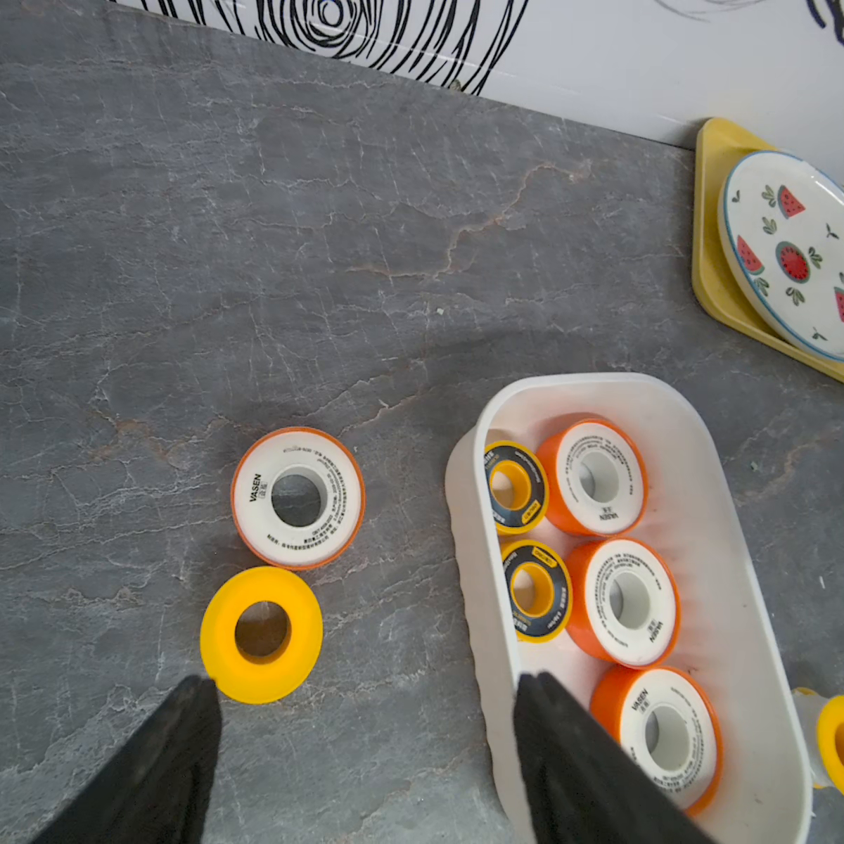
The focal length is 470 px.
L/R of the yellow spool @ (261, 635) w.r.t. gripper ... Left
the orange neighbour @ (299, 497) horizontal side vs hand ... Left
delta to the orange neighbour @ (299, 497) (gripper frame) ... Left 3.8 cm, then down 7.0 cm, then forward 16.5 cm
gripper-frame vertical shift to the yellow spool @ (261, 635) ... Down 11.6 cm
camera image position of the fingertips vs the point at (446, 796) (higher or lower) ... Higher
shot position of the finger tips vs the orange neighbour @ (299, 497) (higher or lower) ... Lower
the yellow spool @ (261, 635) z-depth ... 24.9 cm
